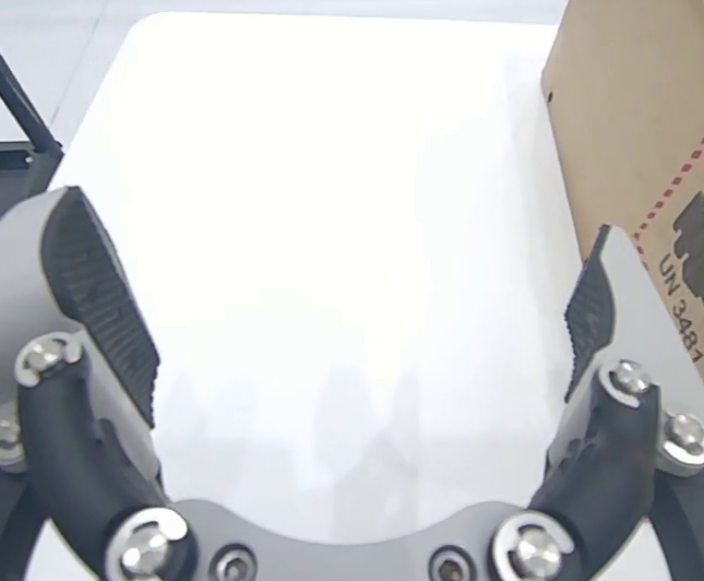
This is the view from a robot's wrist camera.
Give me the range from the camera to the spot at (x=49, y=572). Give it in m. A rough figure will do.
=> 0.25 metres
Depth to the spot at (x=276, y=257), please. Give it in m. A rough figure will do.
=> 0.32 metres
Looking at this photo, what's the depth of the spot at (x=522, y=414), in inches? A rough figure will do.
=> 11 inches
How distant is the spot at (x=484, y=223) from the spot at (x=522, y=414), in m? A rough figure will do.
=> 0.12 metres
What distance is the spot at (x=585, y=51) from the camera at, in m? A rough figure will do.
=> 0.30 metres
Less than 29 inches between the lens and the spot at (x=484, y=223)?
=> yes
